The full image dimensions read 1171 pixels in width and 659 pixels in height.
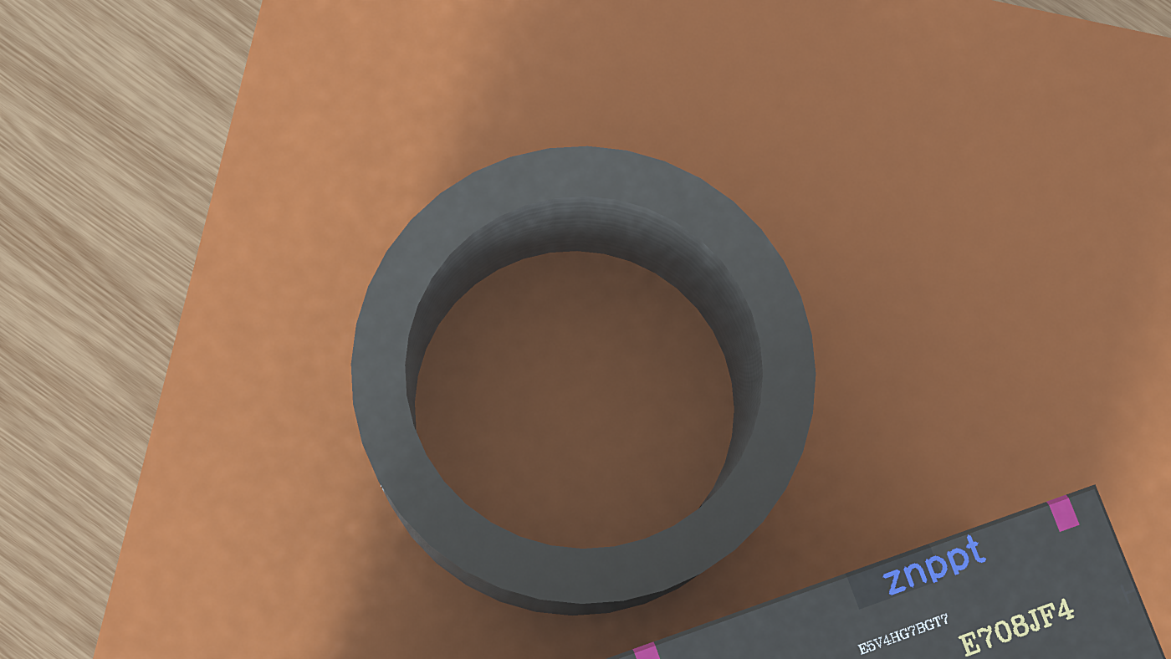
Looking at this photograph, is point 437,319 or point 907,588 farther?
point 437,319

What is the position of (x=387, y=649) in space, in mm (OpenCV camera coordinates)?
(-46, 74, 419)

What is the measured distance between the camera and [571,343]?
17.18 inches

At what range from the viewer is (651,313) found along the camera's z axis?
1.440 ft

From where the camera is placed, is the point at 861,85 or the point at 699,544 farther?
the point at 861,85

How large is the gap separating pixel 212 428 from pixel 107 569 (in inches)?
18.48

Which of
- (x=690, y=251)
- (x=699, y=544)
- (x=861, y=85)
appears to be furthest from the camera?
(x=861, y=85)

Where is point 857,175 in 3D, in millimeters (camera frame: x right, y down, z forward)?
(67, -38, 448)

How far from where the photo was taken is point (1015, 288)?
444mm

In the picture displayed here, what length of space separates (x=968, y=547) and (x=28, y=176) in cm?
67.0

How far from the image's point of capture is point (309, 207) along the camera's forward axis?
0.440m

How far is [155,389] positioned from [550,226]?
51.4 cm

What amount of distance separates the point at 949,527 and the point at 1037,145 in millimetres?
98

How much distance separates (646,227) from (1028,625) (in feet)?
0.407

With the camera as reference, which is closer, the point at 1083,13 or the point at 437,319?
the point at 437,319

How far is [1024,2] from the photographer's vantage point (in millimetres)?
949

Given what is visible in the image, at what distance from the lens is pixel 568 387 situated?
434 mm

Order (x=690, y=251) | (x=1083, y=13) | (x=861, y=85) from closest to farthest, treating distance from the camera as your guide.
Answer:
(x=690, y=251), (x=861, y=85), (x=1083, y=13)

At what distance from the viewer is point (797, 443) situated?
0.385m

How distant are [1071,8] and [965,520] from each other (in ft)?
1.912

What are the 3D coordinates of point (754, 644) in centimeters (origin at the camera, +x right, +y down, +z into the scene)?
(3.1, 5.9, 33.8)

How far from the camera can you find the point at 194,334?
43.2 centimetres

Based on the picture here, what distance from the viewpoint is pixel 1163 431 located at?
439 mm
